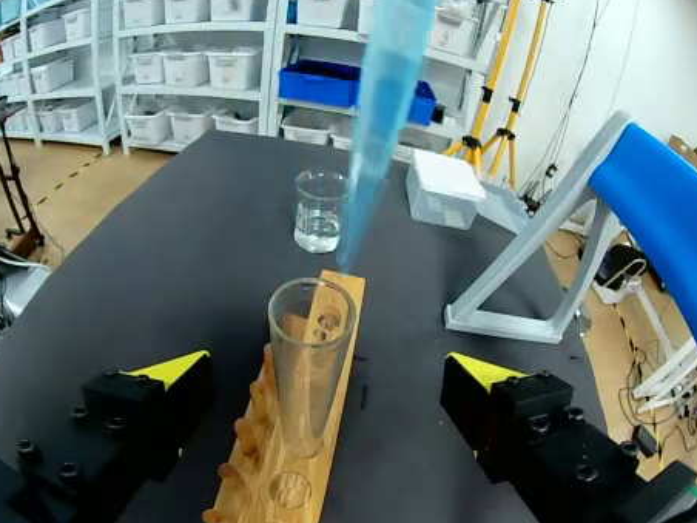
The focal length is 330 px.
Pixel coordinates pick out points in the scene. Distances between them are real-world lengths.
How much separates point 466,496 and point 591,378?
0.756 feet

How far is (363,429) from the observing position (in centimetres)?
24.6

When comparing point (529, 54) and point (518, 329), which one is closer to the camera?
point (518, 329)

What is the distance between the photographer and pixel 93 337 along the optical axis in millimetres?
246

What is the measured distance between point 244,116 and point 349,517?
7.374ft

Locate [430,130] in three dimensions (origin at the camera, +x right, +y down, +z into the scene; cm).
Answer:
(45.9, -71.0, 164.1)

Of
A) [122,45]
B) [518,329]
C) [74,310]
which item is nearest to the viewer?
[74,310]

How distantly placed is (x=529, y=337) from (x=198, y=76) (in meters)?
2.08

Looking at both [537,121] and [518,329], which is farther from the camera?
[537,121]

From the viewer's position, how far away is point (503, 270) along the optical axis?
0.29 metres

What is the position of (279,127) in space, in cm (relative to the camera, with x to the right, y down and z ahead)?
(-41.5, -81.9, 184.2)

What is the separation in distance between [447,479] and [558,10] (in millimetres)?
2579

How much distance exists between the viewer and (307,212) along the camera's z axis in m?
0.36

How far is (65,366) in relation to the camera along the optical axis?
0.21 m

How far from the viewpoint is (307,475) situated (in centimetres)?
14.2

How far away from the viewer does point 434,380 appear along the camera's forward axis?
291 mm

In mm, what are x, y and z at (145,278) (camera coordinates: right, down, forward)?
(-227, 22, 316)

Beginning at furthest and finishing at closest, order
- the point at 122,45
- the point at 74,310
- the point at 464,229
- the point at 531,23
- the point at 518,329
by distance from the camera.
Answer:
the point at 122,45 → the point at 531,23 → the point at 464,229 → the point at 518,329 → the point at 74,310

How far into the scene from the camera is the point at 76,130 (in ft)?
6.21

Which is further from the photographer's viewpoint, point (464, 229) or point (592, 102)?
point (592, 102)

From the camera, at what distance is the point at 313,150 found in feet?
2.04

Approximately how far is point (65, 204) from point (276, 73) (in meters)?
1.56

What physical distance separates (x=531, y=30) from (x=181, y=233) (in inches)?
92.21
